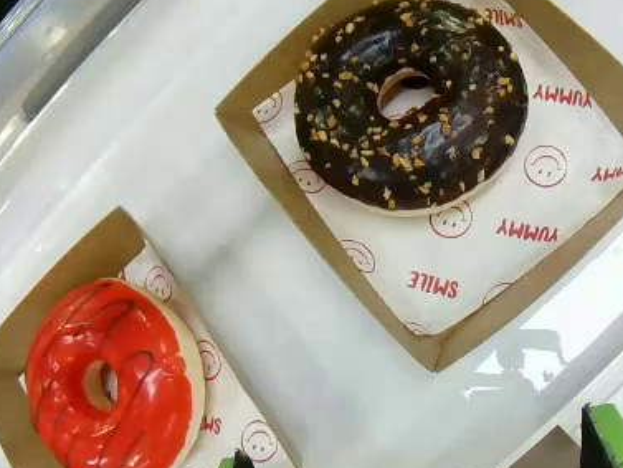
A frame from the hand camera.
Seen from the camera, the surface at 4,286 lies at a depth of 30.6 centimeters.
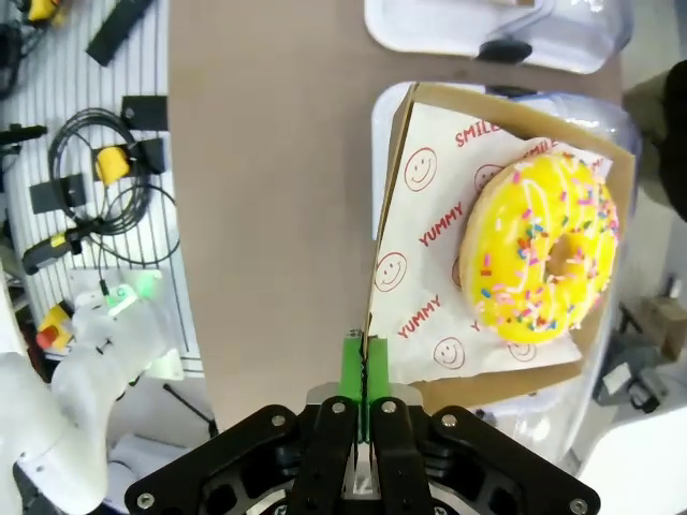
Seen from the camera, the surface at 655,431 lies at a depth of 61.4 centimeters.
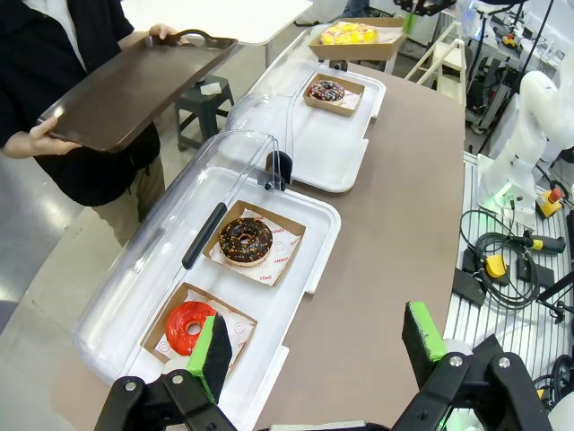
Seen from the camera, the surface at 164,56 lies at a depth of 58.7 centimeters.
